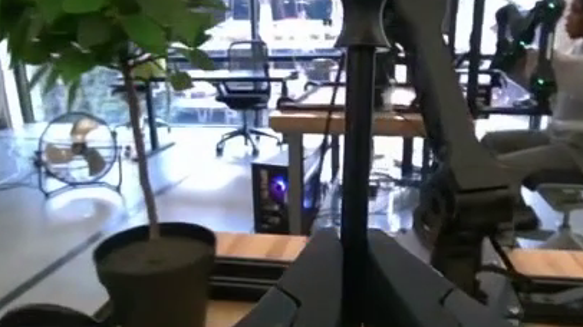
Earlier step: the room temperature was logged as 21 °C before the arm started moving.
**Question:** From the camera, how far is the spot at (253, 36)? Give it in metres.
**Answer:** ~4.70 m.

**Question:** The spot at (9, 27) closer than the spot at (524, 283)? Yes or no?
**Answer:** Yes.

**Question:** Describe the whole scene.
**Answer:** This is a bright indoor workspace with large windows, desks and an office chair in the background. A leafy potted plant stands on the left with a round fan on the floor behind it, and dark robotic equipment fills the middle and right of the foreground. A computer tower with a glowing light sits on the floor near a wooden-topped table.

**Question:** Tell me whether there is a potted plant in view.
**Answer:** Yes, there is a leafy plant in a dark pot on the left.

**Question:** i need the depth for the table located at (385, 124)
Give it in metres.
**Answer:** ~1.55 m.

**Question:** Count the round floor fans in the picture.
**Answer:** There is one round floor fan.

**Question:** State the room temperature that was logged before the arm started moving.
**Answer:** 21 °C

**Question:** what is distance of the spot at (79, 188) to the camera
Give it in metres.
**Answer:** ~3.90 m.

